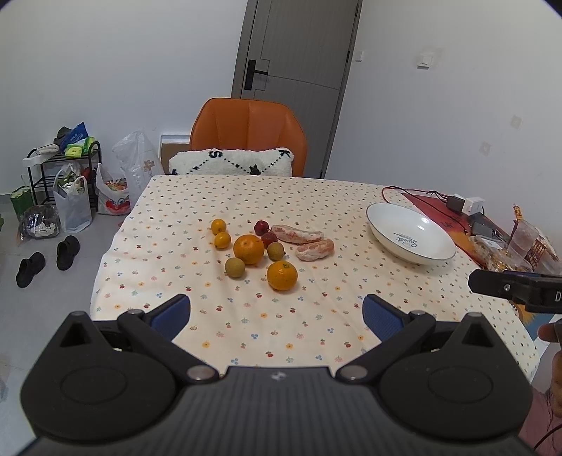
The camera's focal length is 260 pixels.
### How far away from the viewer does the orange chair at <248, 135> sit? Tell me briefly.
1.03m from the camera.

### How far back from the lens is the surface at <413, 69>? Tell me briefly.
Roughly 1.13m.

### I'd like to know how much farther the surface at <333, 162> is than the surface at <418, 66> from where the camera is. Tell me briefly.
1.03m farther.

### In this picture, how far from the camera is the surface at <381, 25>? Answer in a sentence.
The surface at <381, 25> sits about 1.29m away.

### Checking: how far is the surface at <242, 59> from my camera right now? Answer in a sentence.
The depth is 1.55m.

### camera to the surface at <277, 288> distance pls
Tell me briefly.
0.33m.

